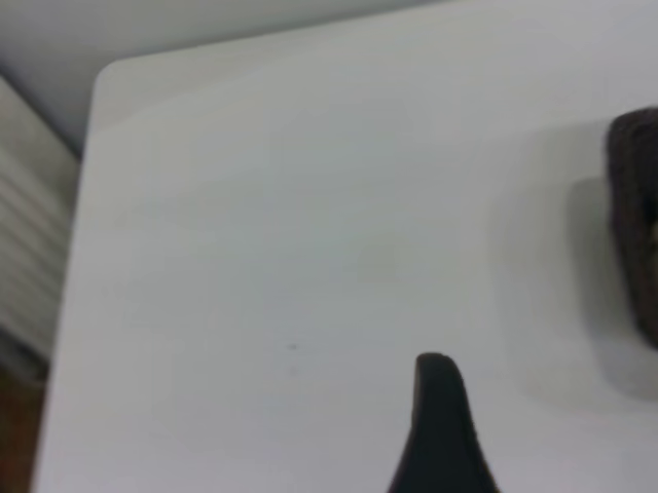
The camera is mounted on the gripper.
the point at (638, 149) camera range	47.8 centimetres.
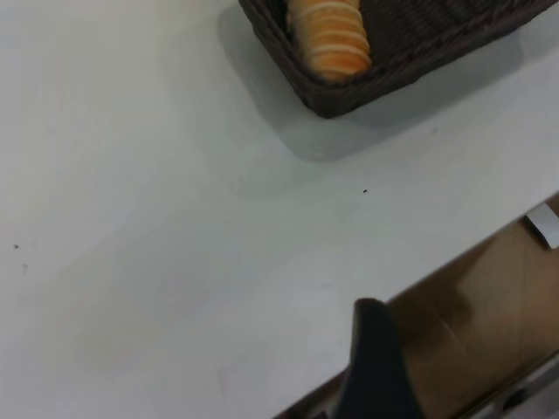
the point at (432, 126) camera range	48.3 centimetres.
